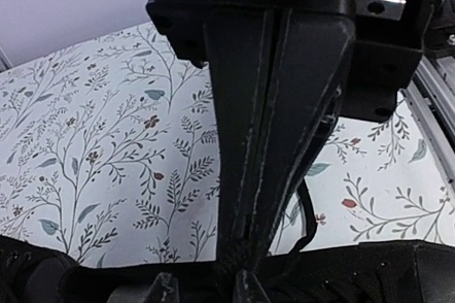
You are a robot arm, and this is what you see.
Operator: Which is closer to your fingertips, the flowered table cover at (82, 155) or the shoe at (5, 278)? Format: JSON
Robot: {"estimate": "shoe"}
